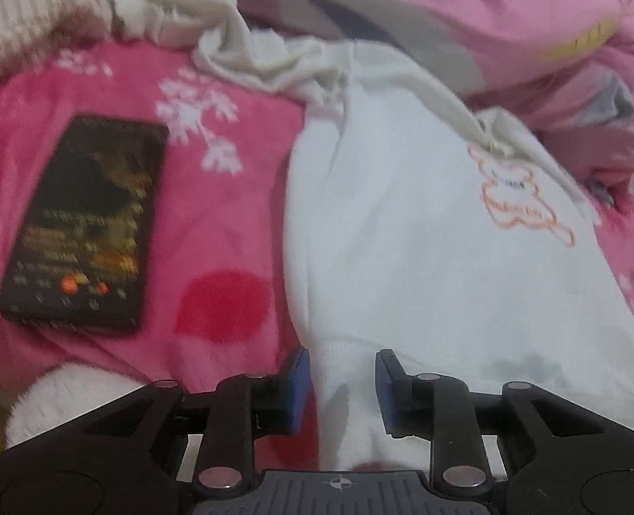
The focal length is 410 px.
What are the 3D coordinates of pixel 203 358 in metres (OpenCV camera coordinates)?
(-0.052, 0.045, 0.180)

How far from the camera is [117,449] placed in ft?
0.213

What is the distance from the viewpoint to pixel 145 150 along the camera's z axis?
237mm

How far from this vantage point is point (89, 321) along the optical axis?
6.39 inches

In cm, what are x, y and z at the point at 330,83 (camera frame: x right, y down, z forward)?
(1.2, -17.6, 39.4)

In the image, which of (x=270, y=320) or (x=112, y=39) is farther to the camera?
(x=112, y=39)

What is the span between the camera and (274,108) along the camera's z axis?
0.353 meters

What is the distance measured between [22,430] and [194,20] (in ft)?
1.221

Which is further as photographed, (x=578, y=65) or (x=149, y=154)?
(x=578, y=65)

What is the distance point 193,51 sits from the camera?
1.135ft

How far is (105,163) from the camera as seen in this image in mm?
218

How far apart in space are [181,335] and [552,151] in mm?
753

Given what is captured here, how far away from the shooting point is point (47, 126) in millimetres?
217

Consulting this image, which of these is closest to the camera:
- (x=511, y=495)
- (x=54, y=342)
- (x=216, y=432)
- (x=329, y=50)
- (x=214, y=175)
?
(x=511, y=495)

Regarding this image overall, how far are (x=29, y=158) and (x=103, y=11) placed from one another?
7.82 inches

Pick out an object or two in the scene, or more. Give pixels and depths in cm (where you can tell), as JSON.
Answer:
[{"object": "black phone", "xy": [87, 224], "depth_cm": 19.0}, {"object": "white sweatshirt", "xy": [429, 251]}, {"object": "pink blanket", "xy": [242, 174], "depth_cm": 26.7}, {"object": "pink quilt", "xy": [451, 4], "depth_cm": 43.4}]

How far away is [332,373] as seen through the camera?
15.9 cm

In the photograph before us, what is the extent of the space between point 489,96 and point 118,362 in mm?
674
